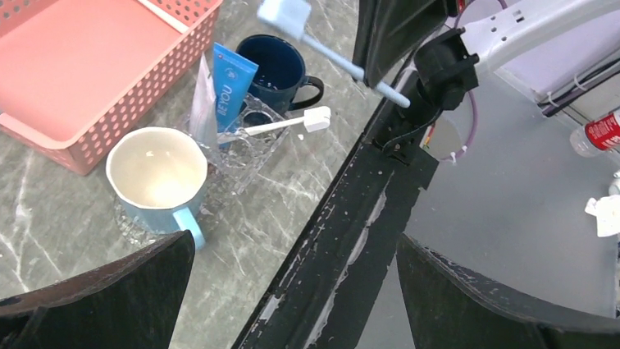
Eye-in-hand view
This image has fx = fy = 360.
Compute the lateral displacement of the blue toothpaste from the center of the fingertips.
A. right by 0.067 m B. left by 0.067 m
B
Project the fingertip-to-dark blue mug at 266,49 vector onto the approach axis: how long is it?
A. 0.365 m B. 0.638 m
A
hmm, the dark blue mug at 266,49... left of my hand or right?
A. left B. right
A
How far the fingers are from the light-blue mug at 156,160?
A. 0.575 m B. 0.169 m C. 0.382 m D. 0.254 m
D
